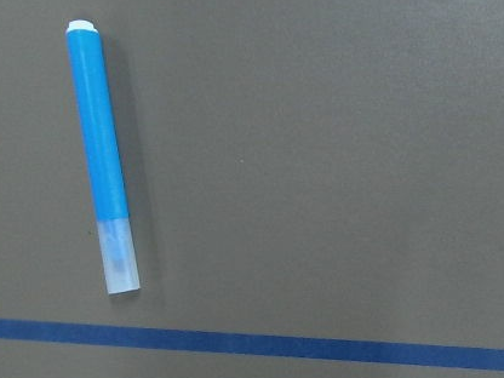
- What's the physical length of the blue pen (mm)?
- 133 millimetres
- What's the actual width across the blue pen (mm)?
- 15 millimetres
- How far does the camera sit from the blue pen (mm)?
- 268 millimetres
